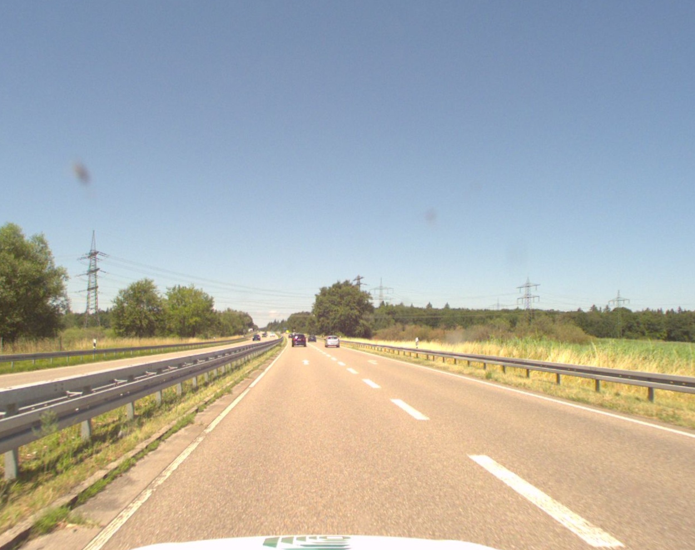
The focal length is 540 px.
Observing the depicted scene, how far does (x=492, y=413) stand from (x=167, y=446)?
20.4 feet

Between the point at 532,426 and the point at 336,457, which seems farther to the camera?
the point at 532,426

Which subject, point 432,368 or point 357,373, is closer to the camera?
point 357,373

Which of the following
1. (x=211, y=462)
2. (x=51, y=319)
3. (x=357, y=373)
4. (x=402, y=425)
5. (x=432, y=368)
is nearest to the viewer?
(x=211, y=462)

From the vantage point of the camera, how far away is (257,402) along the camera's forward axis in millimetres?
12042

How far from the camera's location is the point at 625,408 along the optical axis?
436 inches

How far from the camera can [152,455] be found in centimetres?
661

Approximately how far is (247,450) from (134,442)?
5.15 ft

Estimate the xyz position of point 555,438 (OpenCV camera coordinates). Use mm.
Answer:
(2984, 2372, 7970)

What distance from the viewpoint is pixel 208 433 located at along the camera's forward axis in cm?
798

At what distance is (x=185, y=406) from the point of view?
10346 millimetres

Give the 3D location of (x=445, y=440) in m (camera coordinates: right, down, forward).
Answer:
(1.38, 2.37, 7.76)

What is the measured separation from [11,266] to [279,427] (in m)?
41.1

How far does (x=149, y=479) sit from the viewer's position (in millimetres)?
5497

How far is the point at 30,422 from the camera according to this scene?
5.04 m

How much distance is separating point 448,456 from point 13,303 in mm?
48305

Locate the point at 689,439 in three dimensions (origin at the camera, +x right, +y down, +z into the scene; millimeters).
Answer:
(4858, 2351, 8021)

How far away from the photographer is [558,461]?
257 inches

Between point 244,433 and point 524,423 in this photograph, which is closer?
point 244,433

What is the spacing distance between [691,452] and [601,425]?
6.75 feet

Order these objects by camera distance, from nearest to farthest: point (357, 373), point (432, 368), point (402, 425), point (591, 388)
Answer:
point (402, 425), point (591, 388), point (357, 373), point (432, 368)

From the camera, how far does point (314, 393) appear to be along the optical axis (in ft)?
46.3

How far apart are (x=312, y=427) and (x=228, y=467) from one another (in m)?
2.85
